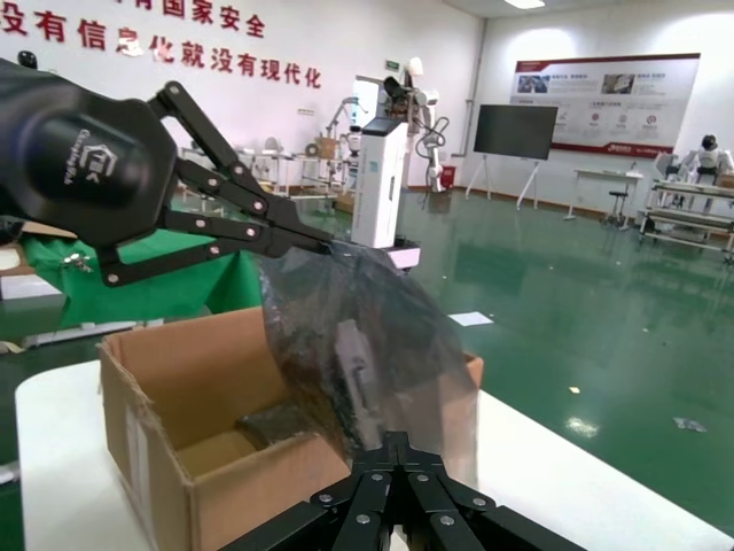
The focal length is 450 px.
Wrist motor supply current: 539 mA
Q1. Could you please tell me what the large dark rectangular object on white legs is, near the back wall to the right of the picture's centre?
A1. It is a large display screen on a stand.

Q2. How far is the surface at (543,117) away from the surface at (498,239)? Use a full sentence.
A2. Between the surface at (543,117) and the surface at (498,239), the distance is 2.22m.

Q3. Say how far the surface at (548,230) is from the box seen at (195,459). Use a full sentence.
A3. In the real scene, the surface at (548,230) and the box seen at (195,459) are separated by 5.85m, point to point.

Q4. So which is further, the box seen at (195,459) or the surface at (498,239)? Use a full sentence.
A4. Of the box seen at (195,459) and the surface at (498,239), the camera is farther from the surface at (498,239).

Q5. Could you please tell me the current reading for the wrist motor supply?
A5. The wrist motor supply current is 539 mA.

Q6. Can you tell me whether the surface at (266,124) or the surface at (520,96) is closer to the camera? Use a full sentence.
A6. Looking at the surface at (266,124) and the surface at (520,96), what sits nearer the lens is the surface at (266,124).

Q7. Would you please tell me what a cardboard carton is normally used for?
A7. Packing, storing and shipping items.

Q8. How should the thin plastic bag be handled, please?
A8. Grip it gently and lift it slowly so that the thin plastic doesn't tear or snag.

